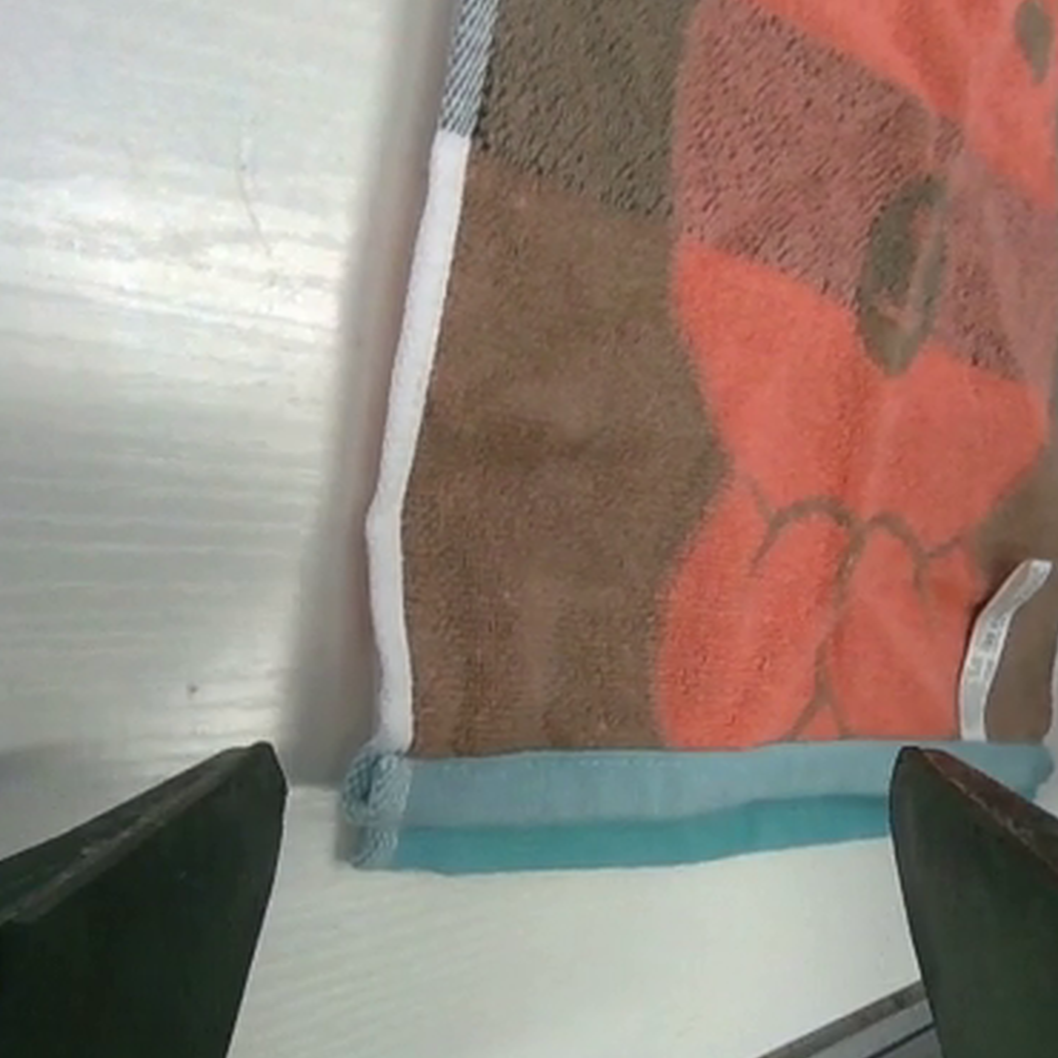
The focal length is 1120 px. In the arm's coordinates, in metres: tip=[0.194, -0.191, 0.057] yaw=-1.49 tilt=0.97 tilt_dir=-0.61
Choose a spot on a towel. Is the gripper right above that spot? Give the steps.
Towel: pixel (790, 401)
Going straight down, the gripper lands at: (379, 700)
Offset right in the image ~ 0.106 m
Offset up in the image ~ 0.049 m
Image right, in the arm's axes = (cos(yaw), sin(yaw)) = (cos(-1.49), sin(-1.49)) = (0.081, -0.997)
Image up, in the arm's axes = (-sin(yaw), cos(yaw)) = (0.997, 0.081)
Move = offset right * image right + offset up * image up = 0.106 * (0.081, -0.997) + 0.049 * (0.997, 0.081) = (0.057, -0.102) m
Target = tip + move = (0.194, -0.191) + (0.057, -0.102) = (0.251, -0.293) m
Distance to move = sqrt(0.057**2 + (-0.102)**2) = 0.117 m
Lined up (within 0.02 m)? 0.117 >= 0.02, so no
